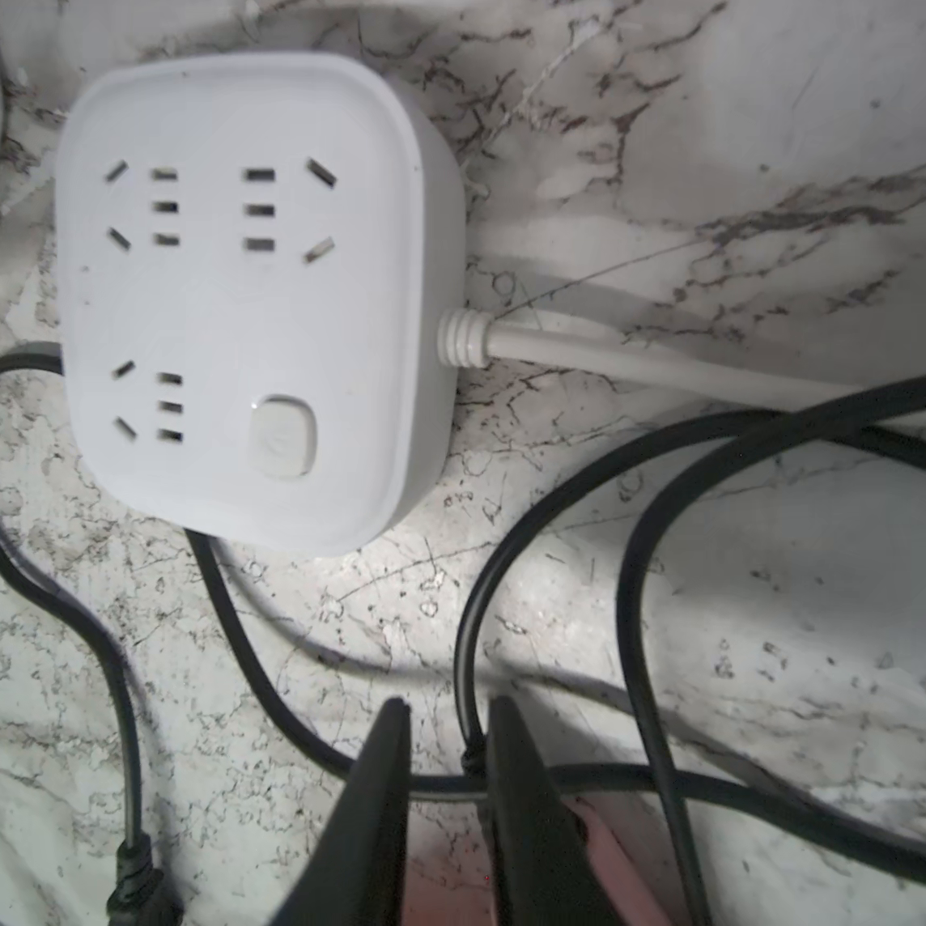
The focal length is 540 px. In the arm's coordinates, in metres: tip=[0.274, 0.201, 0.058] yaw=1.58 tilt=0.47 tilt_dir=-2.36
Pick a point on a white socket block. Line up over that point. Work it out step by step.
White socket block: pixel (263, 199)
Where the gripper would land: (515, 617)
Gap right in the image ≈ -0.047 m
Gap up in the image ≈ 0.091 m
Image right, in the arm's axes = (cos(yaw), sin(yaw)) = (cos(1.58), sin(1.58)) = (-0.009, 1.000)
Image up, in the arm's axes = (-sin(yaw), cos(yaw)) = (-1.000, -0.009)
Move = gap right × image right + gap up × image up = -0.047 × (-0.009, 1.000) + 0.091 × (-1.000, -0.009) = (-0.091, -0.048) m
Goal = tip + move = (0.274, 0.201) + (-0.091, -0.048) = (0.183, 0.153) m
Length of the move = √((-0.091)² + (-0.048)²) = 0.103 m
Already lined up (within 0.02 m)? 0.103 ≥ 0.02, so no
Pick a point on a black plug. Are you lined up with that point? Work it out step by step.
Black plug: pixel (144, 883)
Where the gripper would land: (515, 617)
Gap right in the image ≈ -0.123 m
Gap up in the image ≈ -0.106 m
Image right, in the arm's axes = (cos(yaw), sin(yaw)) = (cos(1.58), sin(1.58)) = (-0.009, 1.000)
Image up, in the arm's axes = (-sin(yaw), cos(yaw)) = (-1.000, -0.009)
Move = gap right × image right + gap up × image up = -0.123 × (-0.009, 1.000) + (-0.106) × (-1.000, -0.009) = (0.107, -0.122) m
Goal = tip + move = (0.274, 0.201) + (0.107, -0.122) = (0.381, 0.079) m
Length of the move = √(0.107² + (-0.122)²) = 0.162 m
Lined up (within 0.02 m)? 0.162 ≥ 0.02, so no
